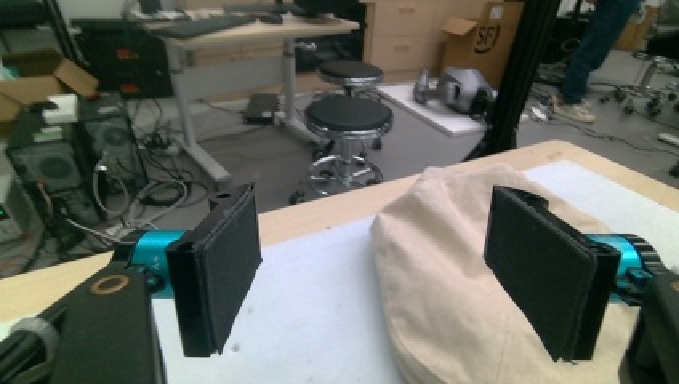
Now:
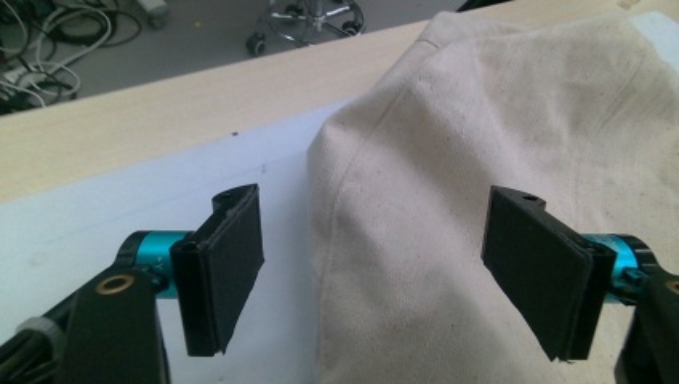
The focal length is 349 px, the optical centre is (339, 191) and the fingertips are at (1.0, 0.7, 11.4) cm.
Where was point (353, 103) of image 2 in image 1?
[388, 203]
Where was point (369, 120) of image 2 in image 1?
[397, 210]
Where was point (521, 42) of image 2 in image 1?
[462, 176]
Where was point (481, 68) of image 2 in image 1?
[446, 188]
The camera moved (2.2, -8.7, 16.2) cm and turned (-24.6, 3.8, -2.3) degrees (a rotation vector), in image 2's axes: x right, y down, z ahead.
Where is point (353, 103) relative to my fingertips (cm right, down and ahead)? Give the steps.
In image 1: (388, 203)
Lens distortion: small
Corrected for the turn = (388, 203) rotated by (24.6, -3.8, 2.3) degrees = (370, 48)
Disparity in y = 48 - 103 = -55 px
Pixels from centre = 48 - 191 = -143 px
Depth = (focal length * move down - pixels from centre * move ahead) / disparity = (349 * (-8.7) - (-143) * 16.2) / (-55) = (-3036.3 - (-2316.6)) / (-55) = -719.7 / (-55) = 13.1 cm
Right of the camera = (x - centre x) * depth / focal length = (353 - 339) * 13.1 / 349 = 0.5 cm
Down from the camera = (y - centre y) * depth / focal length = (103 - 191) * 13.1 / 349 = -3.3 cm
Offset = (right, down, depth) - fingertips = (0.5, -3.3, 13.1) - (1.0, 0.7, 11.4) = (-0.5, -4.0, 1.7) cm
Between the fingers? no
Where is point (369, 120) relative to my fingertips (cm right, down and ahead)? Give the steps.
In image 1: (397, 210)
Lens distortion: small
Corrected for the turn = (397, 210) rotated by (24.6, -3.8, 2.3) degrees = (379, 56)
Disparity in y = 56 - 120 = -64 px
Pixels from centre = 56 - 191 = -135 px
Depth = (focal length * move down - pixels from centre * move ahead) / disparity = (349 * (-8.7) - (-135) * 16.2) / (-64) = (-3036.3 - (-2187)) / (-64) = -849.3 / (-64) = 13.3 cm
Right of the camera = (x - centre x) * depth / focal length = (369 - 339) * 13.3 / 349 = 1.1 cm
Down from the camera = (y - centre y) * depth / focal length = (120 - 191) * 13.3 / 349 = -2.7 cm
Offset = (right, down, depth) - fingertips = (1.1, -2.7, 13.3) - (1.0, 0.7, 11.4) = (0.1, -3.4, 1.9) cm
Between the fingers? no
